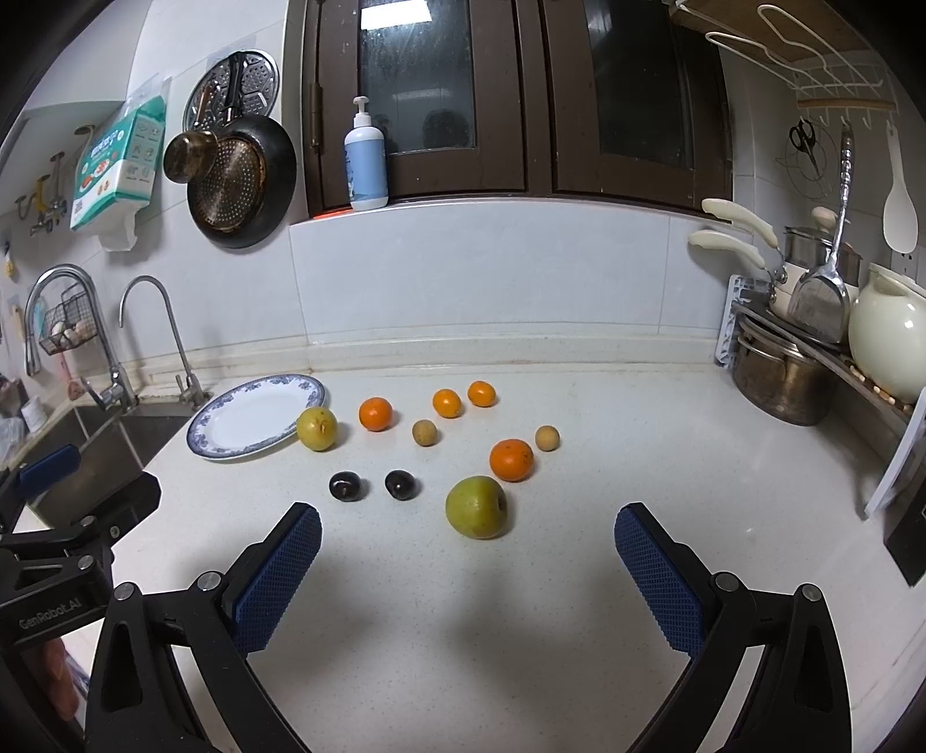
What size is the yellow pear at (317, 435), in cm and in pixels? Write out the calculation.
Actual span ≈ 4.9 cm
Edges: (317, 406), (317, 452)
Span in pixels = 452 - 406 = 46 px
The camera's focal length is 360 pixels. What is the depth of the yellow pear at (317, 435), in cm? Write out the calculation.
Distance = focal length * actual span / span in pixels = 360 * 4.9 / 46 = 38.3 cm
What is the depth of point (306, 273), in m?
0.493
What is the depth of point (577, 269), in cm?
48.1
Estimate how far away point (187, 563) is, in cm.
22.4
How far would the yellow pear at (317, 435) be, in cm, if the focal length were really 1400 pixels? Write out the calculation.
Distance = focal length * actual span / span in pixels = 1400 * 4.9 / 46 = 149.1 cm
